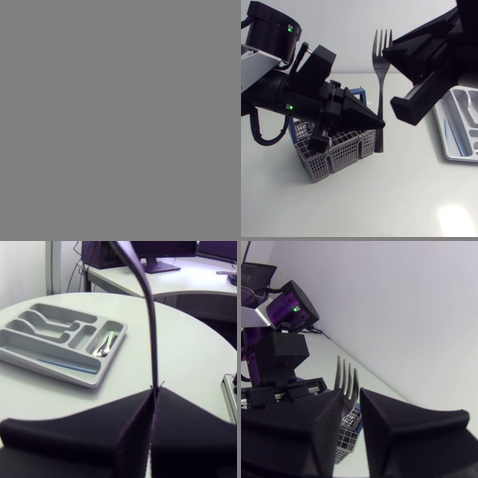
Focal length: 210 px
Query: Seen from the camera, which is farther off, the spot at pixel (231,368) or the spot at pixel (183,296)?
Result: Probably the spot at pixel (183,296).
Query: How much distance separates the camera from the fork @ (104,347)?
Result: It's 59.6 cm away.
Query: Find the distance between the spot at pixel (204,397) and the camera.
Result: Depth: 46.5 cm.
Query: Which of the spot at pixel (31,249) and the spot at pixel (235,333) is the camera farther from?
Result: The spot at pixel (235,333), I'd say.
